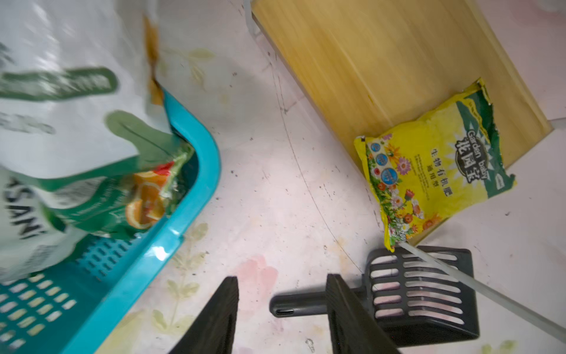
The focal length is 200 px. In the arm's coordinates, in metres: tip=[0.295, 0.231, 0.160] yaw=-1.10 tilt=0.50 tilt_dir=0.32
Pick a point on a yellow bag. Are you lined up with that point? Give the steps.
Yellow bag: pixel (433, 165)
Going straight down, the gripper lands at: (271, 221)
Gap right in the image ≈ 0.153 m
Gap up in the image ≈ 0.062 m
Image right, in the arm's axes = (cos(yaw), sin(yaw)) = (cos(-1.10), sin(-1.10)) = (0.454, -0.891)
Image up, in the arm's axes = (-sin(yaw), cos(yaw)) = (0.891, 0.454)
Move = gap right × image right + gap up × image up = 0.153 × (0.454, -0.891) + 0.062 × (0.891, 0.454) = (0.125, -0.108) m
New position = tip + move = (0.295, 0.231) + (0.125, -0.108) = (0.420, 0.123) m
Length of the move = √(0.125² + (-0.108)²) = 0.165 m
Lined up (within 0.02 m)? 0.165 ≥ 0.02, so no
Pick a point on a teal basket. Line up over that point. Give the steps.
Teal basket: pixel (63, 307)
Going straight down, the gripper lands at: (271, 221)
Gap right in the image ≈ -0.211 m
Gap up in the image ≈ -0.075 m
Image right, in the arm's axes = (cos(yaw), sin(yaw)) = (cos(-1.10), sin(-1.10)) = (0.454, -0.891)
Image up, in the arm's axes = (-sin(yaw), cos(yaw)) = (0.891, 0.454)
Move = gap right × image right + gap up × image up = -0.211 × (0.454, -0.891) + (-0.075) × (0.891, 0.454) = (-0.163, 0.154) m
New position = tip + move = (0.295, 0.231) + (-0.163, 0.154) = (0.132, 0.385) m
Length of the move = √((-0.163)² + 0.154²) = 0.224 m
Lined up before moving (within 0.02 m)? 0.224 ≥ 0.02, so no
